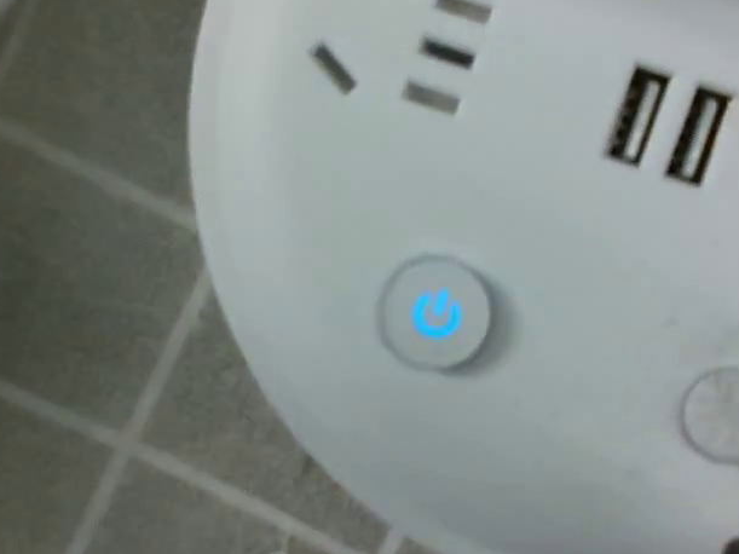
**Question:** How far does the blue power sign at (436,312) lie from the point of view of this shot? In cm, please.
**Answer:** Roughly 14.9 centimetres.

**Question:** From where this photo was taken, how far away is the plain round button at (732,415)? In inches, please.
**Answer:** Depth: 5.8 inches.

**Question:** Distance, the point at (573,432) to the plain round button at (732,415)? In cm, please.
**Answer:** They're about 2.1 centimetres apart.

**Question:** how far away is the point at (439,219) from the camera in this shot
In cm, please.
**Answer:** The camera is 15.1 centimetres from the point at (439,219).

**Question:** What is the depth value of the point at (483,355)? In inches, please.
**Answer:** Its depth is about 5.9 inches.

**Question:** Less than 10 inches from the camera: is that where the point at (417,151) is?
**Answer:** yes

